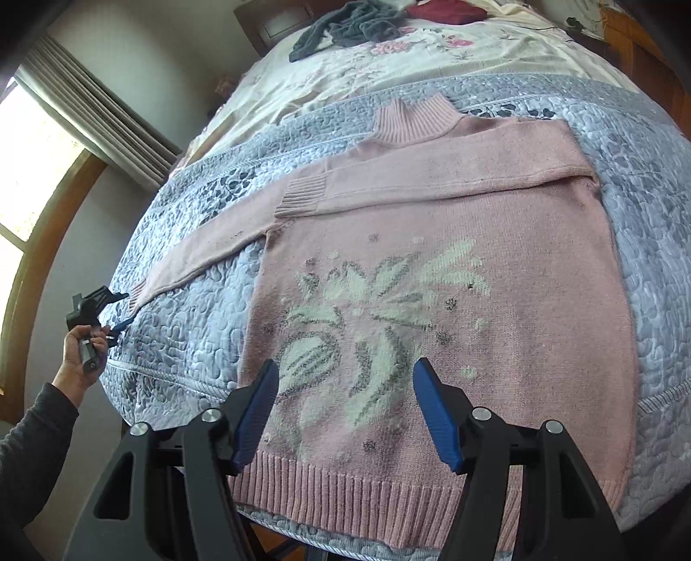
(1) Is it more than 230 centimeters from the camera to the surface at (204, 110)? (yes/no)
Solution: no
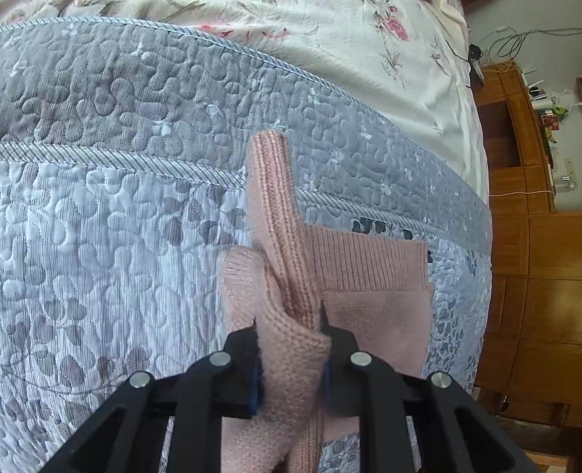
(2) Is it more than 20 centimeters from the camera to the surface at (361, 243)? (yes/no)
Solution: yes
